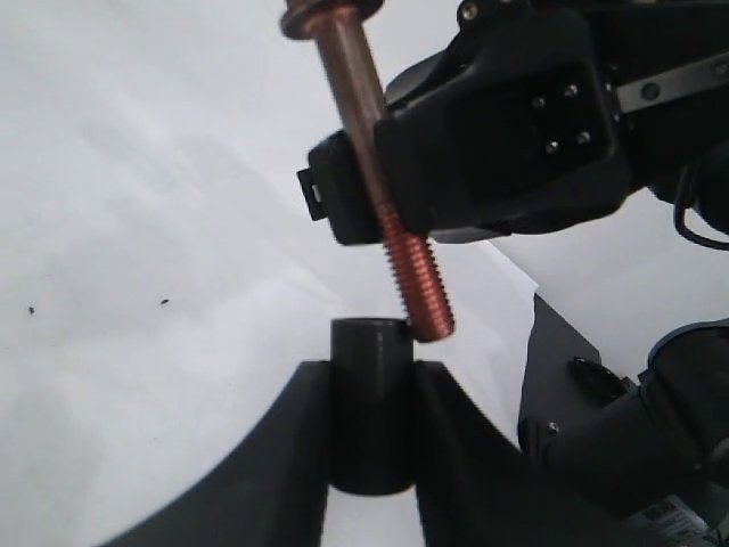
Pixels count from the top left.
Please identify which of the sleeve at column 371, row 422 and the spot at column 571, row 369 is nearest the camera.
sleeve at column 371, row 422
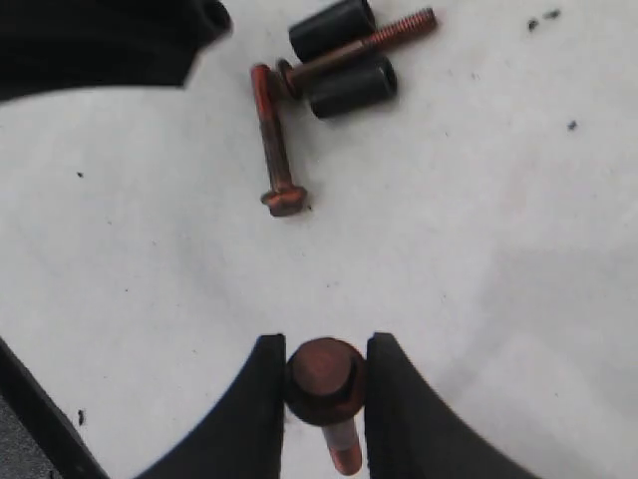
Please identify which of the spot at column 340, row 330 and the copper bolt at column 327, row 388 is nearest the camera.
copper bolt at column 327, row 388
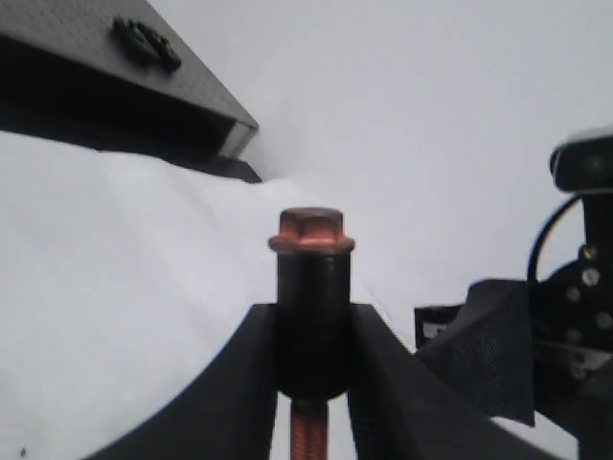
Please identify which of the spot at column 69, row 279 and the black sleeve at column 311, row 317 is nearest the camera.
black sleeve at column 311, row 317
